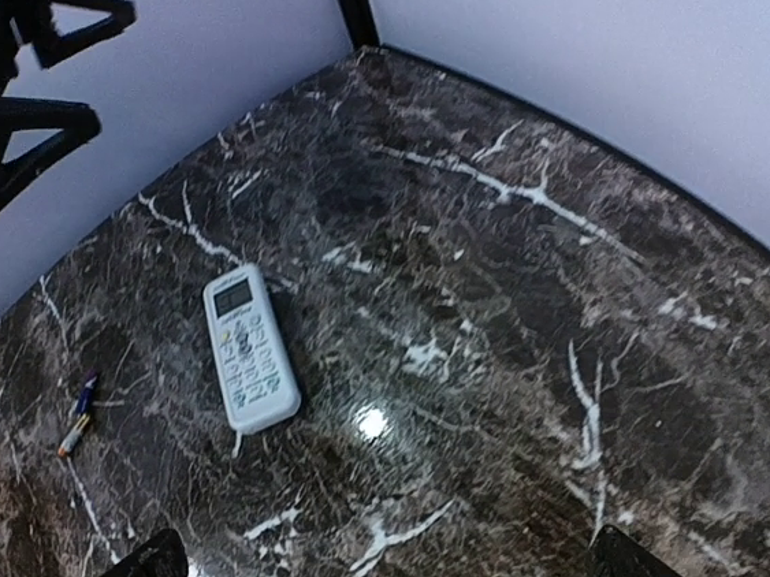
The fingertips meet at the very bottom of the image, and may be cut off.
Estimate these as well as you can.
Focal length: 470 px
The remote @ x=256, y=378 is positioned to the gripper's left.
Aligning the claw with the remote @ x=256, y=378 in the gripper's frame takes 0.084 meters to the left and 0.071 meters down.
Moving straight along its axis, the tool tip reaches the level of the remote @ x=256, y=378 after 0.187 meters.
